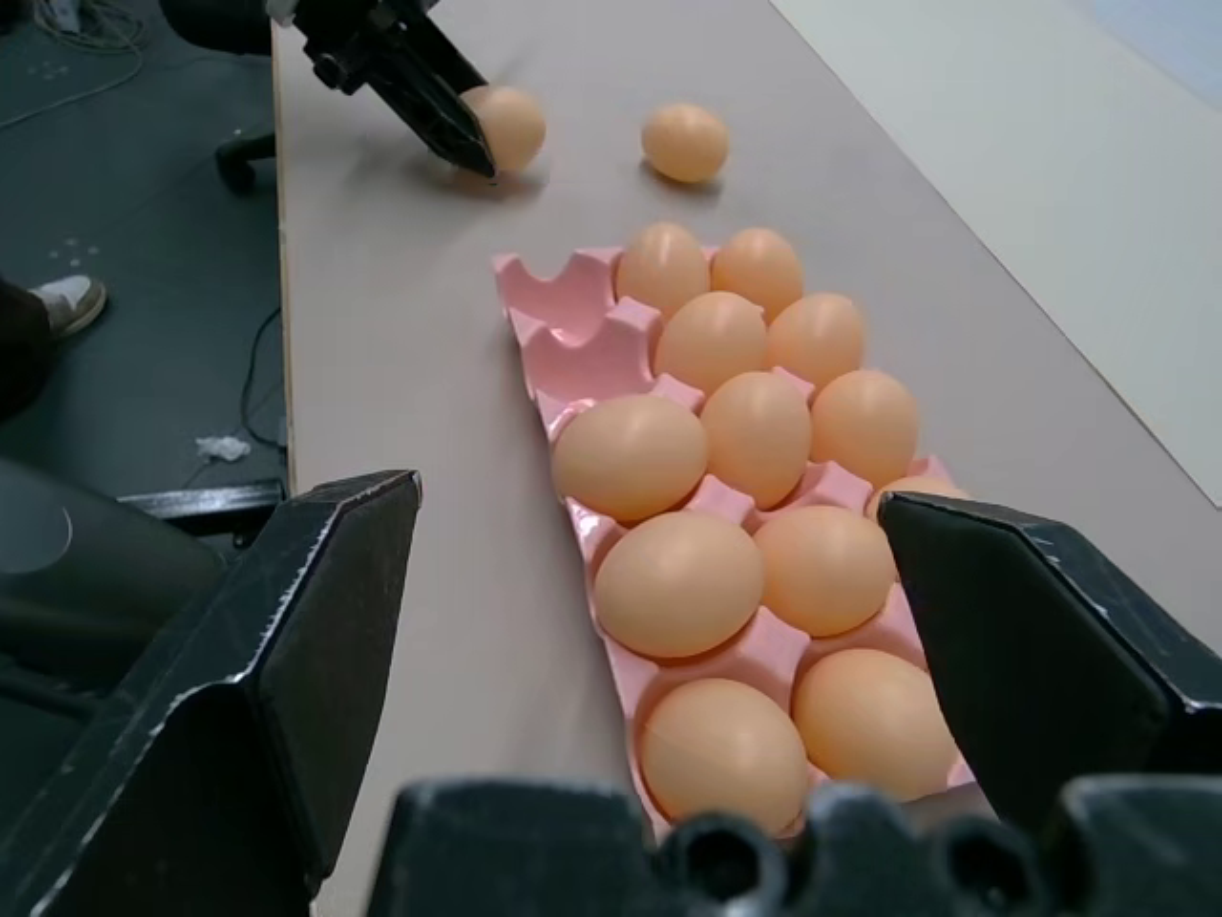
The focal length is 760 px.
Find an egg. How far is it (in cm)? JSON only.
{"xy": [718, 749], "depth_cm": 18.3}
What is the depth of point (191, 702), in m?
0.054
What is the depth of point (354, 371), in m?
0.294
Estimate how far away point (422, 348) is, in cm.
30.8
